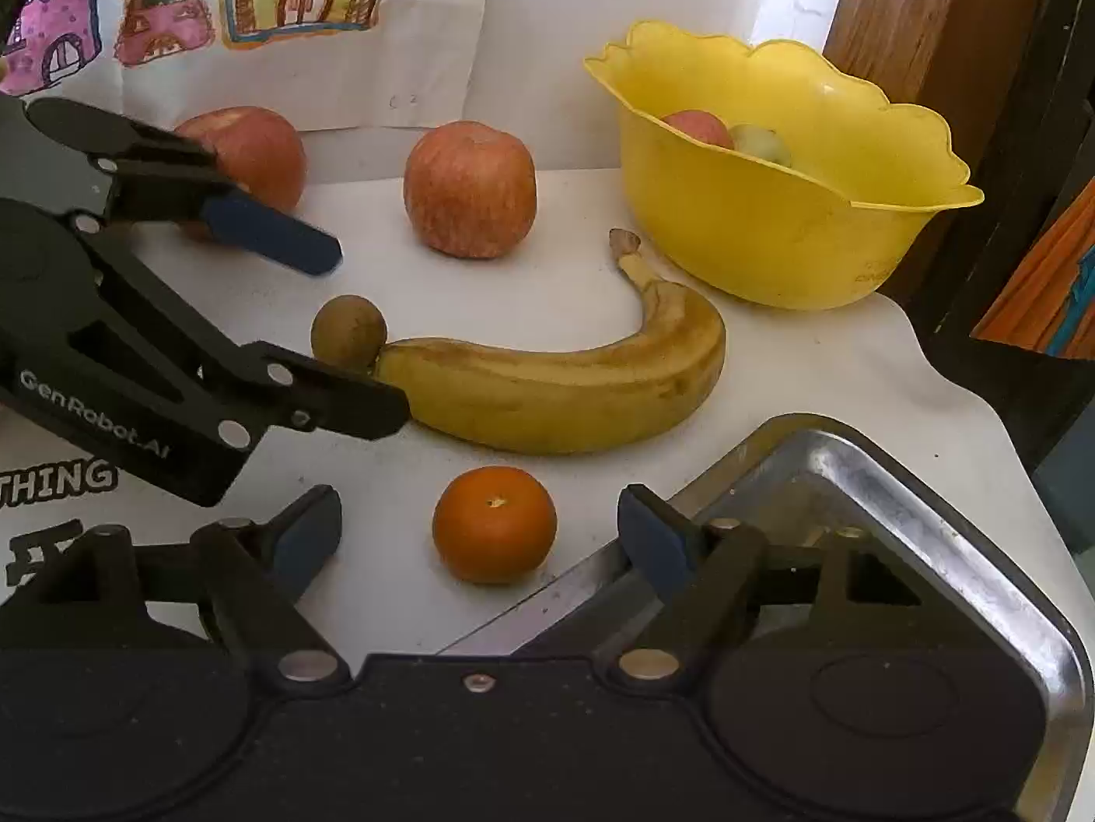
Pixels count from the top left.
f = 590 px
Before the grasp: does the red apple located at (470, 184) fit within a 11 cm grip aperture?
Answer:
Yes.
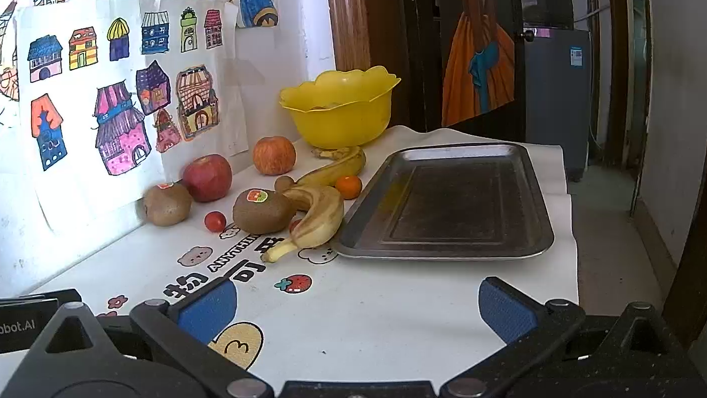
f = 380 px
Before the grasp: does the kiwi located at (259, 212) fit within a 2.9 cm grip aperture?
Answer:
No.
